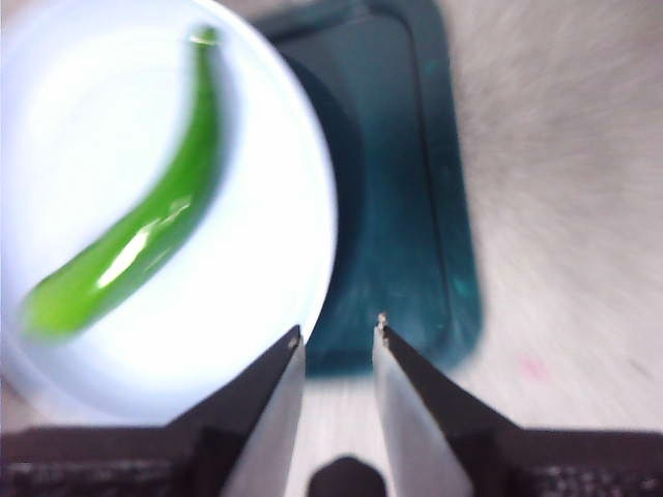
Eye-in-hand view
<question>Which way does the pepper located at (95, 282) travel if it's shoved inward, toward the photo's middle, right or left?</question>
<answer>right</answer>
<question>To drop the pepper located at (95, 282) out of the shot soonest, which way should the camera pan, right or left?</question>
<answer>right</answer>
